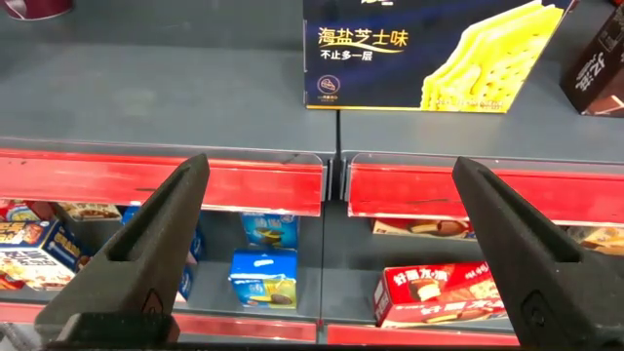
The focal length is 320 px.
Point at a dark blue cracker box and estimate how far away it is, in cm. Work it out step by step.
Pixel: (423, 54)
Edge pixels: (304, 56), (539, 56)
Span in pixels = 539 - 304 = 235 px
Actual span ≈ 16.5 cm
Depth = focal length · actual span / span in pixels = 320 · 16.5 / 235 = 22.5 cm
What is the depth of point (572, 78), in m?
0.266
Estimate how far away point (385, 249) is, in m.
0.617
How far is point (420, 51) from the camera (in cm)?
22.2
